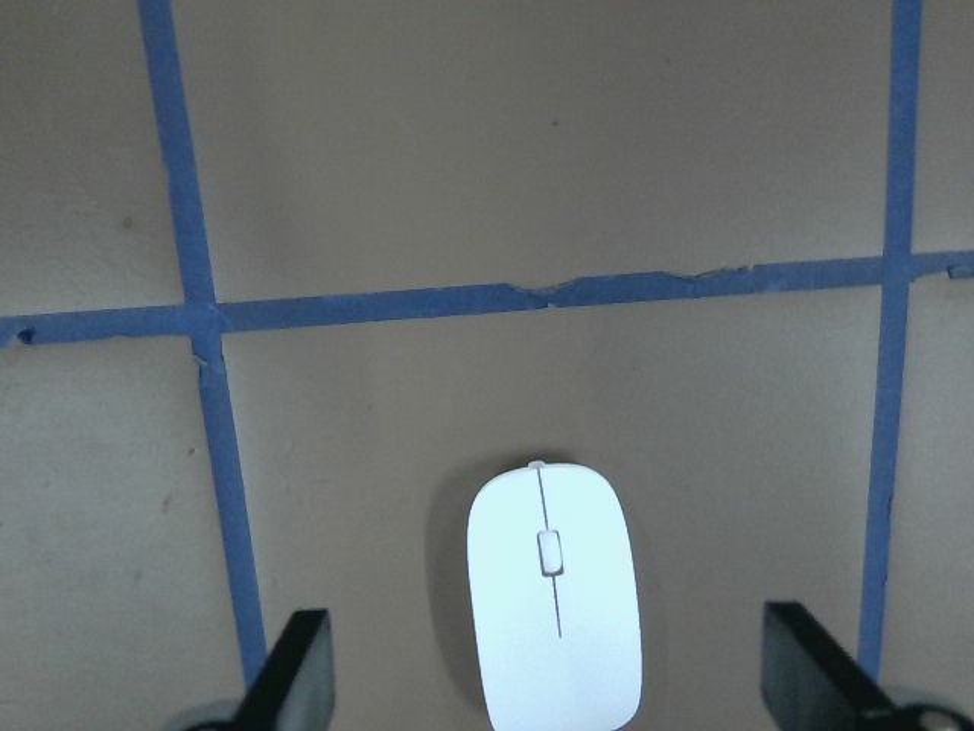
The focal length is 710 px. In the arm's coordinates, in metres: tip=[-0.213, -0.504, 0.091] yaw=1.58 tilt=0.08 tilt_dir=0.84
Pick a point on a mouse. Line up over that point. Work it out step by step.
Mouse: pixel (550, 552)
Where the gripper would land: (510, 494)
Offset right in the picture ≈ 0.013 m
Offset up in the picture ≈ -0.018 m
Picture right, in the arm's axes = (cos(yaw), sin(yaw)) = (cos(1.58), sin(1.58)) = (-0.009, 1.000)
Picture up, in the arm's axes = (-sin(yaw), cos(yaw)) = (-1.000, -0.009)
Move = offset right * picture right + offset up * picture up = 0.013 * (-0.009, 1.000) + (-0.018) * (-1.000, -0.009) = (0.018, 0.013) m
Goal = tip + move = (-0.213, -0.504) + (0.018, 0.013) = (-0.195, -0.491) m
Length of the move = sqrt(0.018^2 + 0.013^2) = 0.022 m
Lined up before the move (within 0.02 m)? 0.022 >= 0.02, so no
